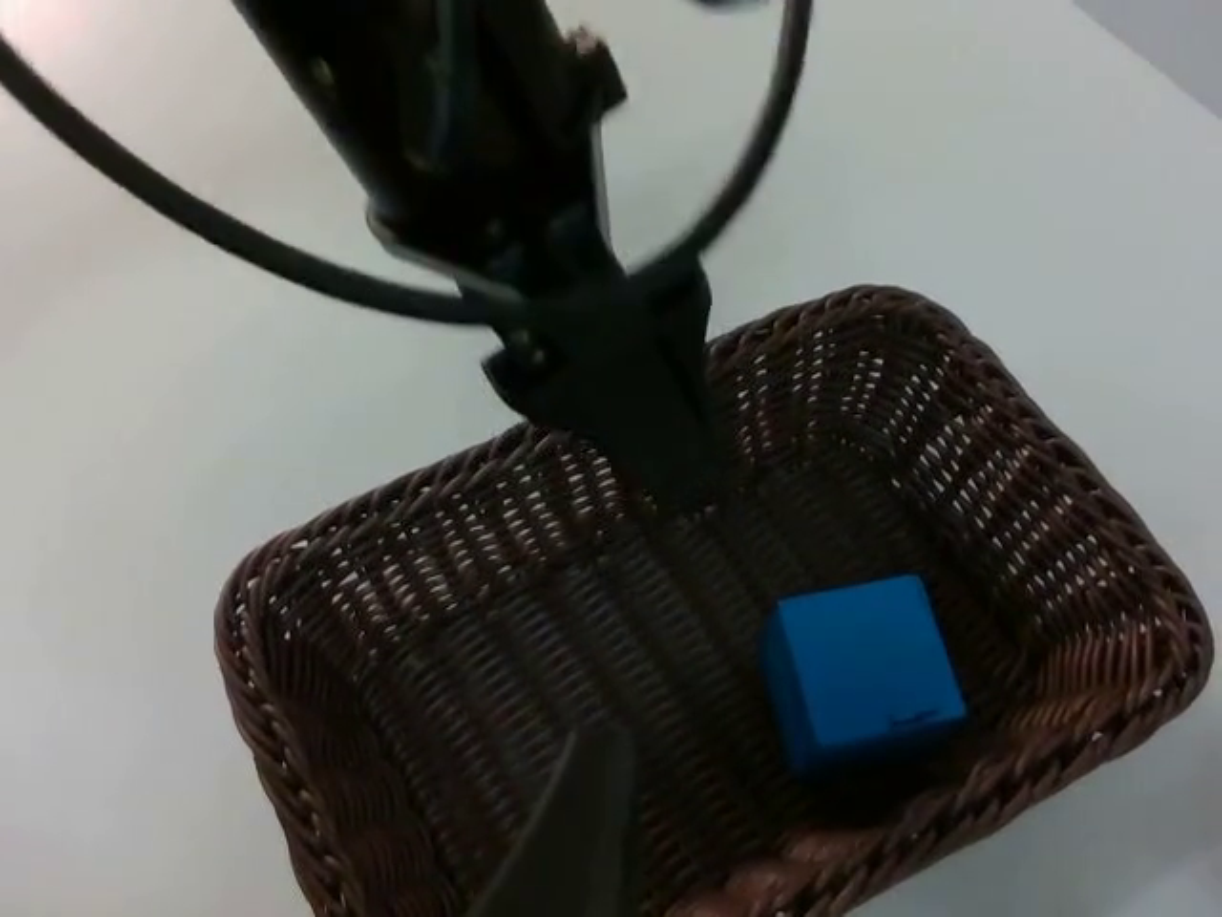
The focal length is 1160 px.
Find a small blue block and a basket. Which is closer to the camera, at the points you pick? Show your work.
Small blue block: at (860, 677), depth ≈ 37.6 cm
Basket: at (417, 644), depth ≈ 43.8 cm
Compare the depths: 37.6 < 43.8
Answer: small blue block
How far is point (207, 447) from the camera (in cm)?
48.9
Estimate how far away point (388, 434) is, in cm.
49.4
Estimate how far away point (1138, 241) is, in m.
0.560
